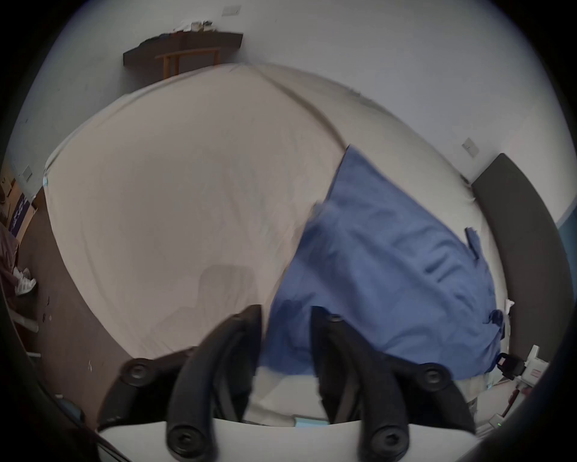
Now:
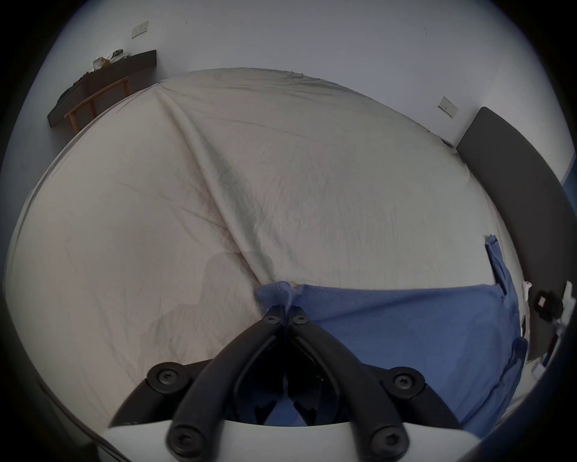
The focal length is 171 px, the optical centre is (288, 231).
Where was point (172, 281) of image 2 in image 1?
[315, 150]
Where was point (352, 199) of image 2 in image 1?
[377, 159]
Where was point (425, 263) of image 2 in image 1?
[409, 193]
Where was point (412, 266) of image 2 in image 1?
[401, 189]
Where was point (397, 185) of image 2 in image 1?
[401, 166]
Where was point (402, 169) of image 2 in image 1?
[408, 164]
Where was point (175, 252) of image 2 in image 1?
[315, 144]
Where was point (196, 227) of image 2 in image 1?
[322, 142]
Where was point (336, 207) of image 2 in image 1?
[371, 158]
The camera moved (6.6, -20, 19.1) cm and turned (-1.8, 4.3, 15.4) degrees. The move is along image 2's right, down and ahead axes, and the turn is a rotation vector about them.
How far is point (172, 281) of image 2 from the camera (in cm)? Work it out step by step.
Match in image 1: (315, 150)
Lens distortion: too large to triangulate
Depth by eye ≈ 9.9 cm
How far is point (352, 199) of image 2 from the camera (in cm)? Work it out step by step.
Match in image 1: (377, 159)
Lens distortion: too large to triangulate
Depth by eye ≈ 17.4 cm
